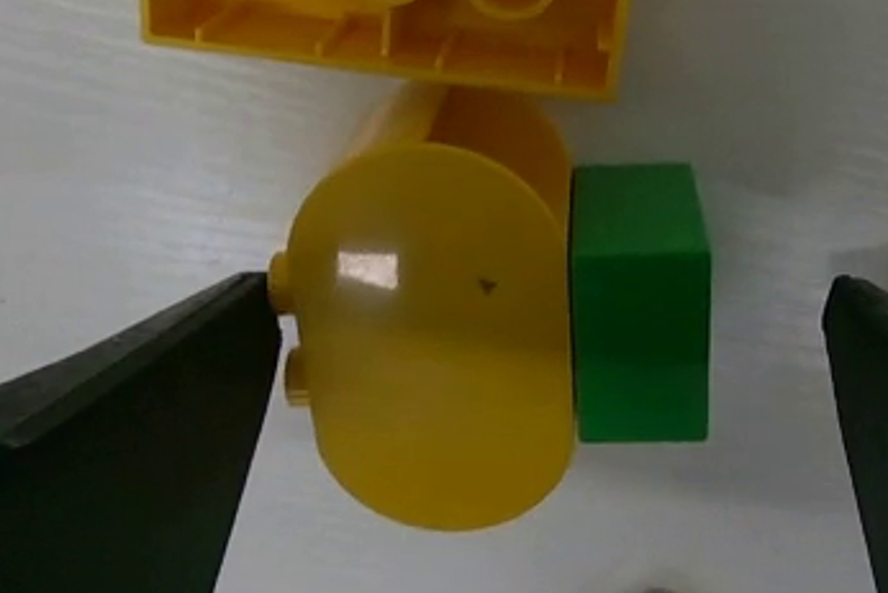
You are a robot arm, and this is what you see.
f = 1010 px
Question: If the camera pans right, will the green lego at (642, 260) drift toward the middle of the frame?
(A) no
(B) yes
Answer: B

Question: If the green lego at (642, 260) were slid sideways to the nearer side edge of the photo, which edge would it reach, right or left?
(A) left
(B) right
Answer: B

